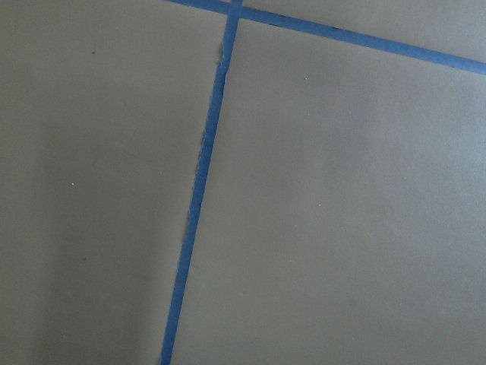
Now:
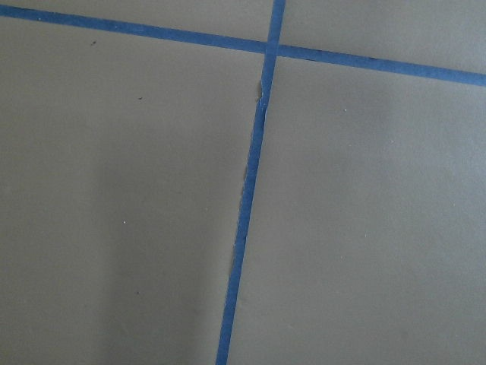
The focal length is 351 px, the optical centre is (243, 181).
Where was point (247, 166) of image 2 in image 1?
[204, 130]
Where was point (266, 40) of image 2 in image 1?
[229, 1]
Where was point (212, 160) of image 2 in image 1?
[168, 123]
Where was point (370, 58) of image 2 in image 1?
[332, 27]
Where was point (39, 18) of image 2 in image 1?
out of view
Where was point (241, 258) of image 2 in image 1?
[195, 224]
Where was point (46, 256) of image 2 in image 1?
out of view
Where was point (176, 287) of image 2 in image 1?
[126, 253]
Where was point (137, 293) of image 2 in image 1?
[84, 258]
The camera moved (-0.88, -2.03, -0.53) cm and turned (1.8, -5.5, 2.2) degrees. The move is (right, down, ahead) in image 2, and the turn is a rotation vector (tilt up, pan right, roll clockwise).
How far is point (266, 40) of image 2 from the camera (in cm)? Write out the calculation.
In image 1: (229, 1)
Lens distortion: small
With the camera's turn undone = (229, 1) rotated by (-1.8, 5.5, -2.2) degrees = (256, 15)
Shift in y = 15 - 40 = -25 px
Pixels from centre = 15 - 181 = -166 px
Depth = (focal length * move down - pixels from centre * move ahead) / shift = (351 * (-2.03) - (-166) * (-0.53)) / (-25) = (-712.53 - 87.98) / (-25) = -800.51 / (-25) = 32.0 cm
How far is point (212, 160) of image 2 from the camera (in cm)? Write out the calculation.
In image 1: (168, 123)
Lens distortion: small
With the camera's turn undone = (168, 123) rotated by (-1.8, 5.5, -2.2) degrees = (201, 137)
Shift in y = 137 - 160 = -23 px
Pixels from centre = 137 - 181 = -44 px
Depth = (focal length * move down - pixels from centre * move ahead) / shift = (351 * (-2.03) - (-44) * (-0.53)) / (-23) = (-712.53 - 23.32) / (-23) = -735.85 / (-23) = 32.0 cm
